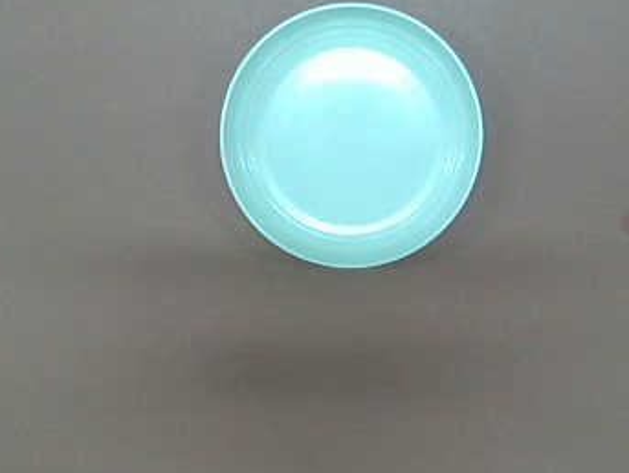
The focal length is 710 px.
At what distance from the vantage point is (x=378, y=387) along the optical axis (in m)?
0.596

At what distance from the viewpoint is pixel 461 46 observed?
1.785ft

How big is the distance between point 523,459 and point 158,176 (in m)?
0.388

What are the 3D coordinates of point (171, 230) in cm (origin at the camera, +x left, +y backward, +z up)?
(11.6, -57.9, 0.5)

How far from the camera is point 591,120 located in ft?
1.806

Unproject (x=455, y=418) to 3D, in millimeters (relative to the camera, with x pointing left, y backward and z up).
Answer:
(-120, -599, -155)

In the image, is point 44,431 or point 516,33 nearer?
point 516,33

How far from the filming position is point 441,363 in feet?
1.937

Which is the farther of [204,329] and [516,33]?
[204,329]

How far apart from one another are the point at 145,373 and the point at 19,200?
17.7 cm

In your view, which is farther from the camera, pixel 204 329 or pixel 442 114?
pixel 204 329

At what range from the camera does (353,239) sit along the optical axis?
0.562m

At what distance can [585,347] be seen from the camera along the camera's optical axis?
1.915ft

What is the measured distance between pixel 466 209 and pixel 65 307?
1.120 ft

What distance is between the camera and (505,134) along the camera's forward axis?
555mm

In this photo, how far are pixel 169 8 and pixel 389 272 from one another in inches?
10.57

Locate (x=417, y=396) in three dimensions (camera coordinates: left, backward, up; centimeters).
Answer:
(-8.7, -59.7, -13.5)

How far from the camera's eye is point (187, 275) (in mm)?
586

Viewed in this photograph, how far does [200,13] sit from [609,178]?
34.3cm

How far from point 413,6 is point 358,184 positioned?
14.0 centimetres

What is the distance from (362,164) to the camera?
1.836ft
